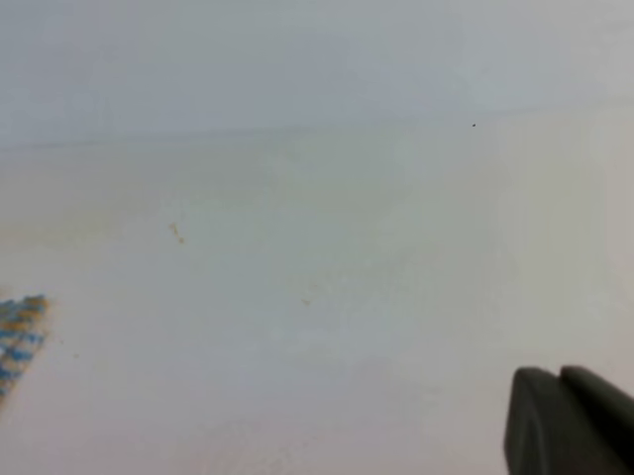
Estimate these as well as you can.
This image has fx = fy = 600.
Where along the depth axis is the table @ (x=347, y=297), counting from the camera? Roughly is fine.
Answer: roughly 15 inches
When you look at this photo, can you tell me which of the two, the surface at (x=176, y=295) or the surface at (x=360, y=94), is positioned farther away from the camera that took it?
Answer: the surface at (x=360, y=94)
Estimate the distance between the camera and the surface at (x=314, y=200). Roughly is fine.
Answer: roughly 18 inches
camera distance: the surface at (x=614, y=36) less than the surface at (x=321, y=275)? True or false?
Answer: false
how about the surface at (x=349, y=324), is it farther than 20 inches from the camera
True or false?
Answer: false
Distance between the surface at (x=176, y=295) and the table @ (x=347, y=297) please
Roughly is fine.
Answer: roughly 4 inches
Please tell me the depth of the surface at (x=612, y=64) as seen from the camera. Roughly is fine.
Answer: roughly 20 inches
